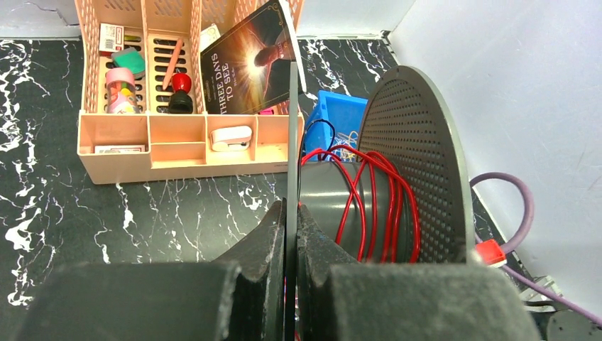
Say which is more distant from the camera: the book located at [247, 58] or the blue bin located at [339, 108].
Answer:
blue bin
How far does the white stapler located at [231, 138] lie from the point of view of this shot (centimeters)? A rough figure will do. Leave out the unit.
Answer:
50
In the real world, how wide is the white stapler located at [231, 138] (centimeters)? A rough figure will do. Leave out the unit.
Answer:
4
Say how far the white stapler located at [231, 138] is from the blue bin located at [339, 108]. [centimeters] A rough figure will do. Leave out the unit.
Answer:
21
